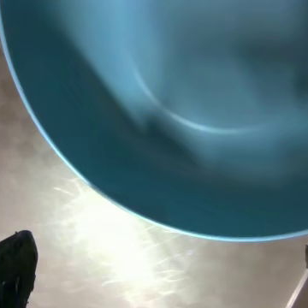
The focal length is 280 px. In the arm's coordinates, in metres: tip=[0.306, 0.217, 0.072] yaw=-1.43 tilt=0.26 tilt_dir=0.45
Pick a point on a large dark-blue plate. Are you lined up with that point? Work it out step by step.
Large dark-blue plate: pixel (221, 112)
Where the gripper would land: (175, 208)
Error right in the picture ≈ 0.025 m
Error up in the picture ≈ 0.046 m
Picture right, in the arm's axes = (cos(yaw), sin(yaw)) = (cos(-1.43), sin(-1.43)) = (0.140, -0.990)
Picture up, in the arm's axes = (-sin(yaw), cos(yaw)) = (0.990, 0.140)
Move = error right · picture right + error up · picture up = 0.025 · (0.140, -0.990) + 0.046 · (0.990, 0.140) = (0.049, -0.018) m
Target = tip + move = (0.306, 0.217) + (0.049, -0.018) = (0.355, 0.199) m
Length of the move = √(0.049² + (-0.018)²) = 0.052 m
Lined up (within 0.02 m)? 0.052 ≥ 0.02, so no
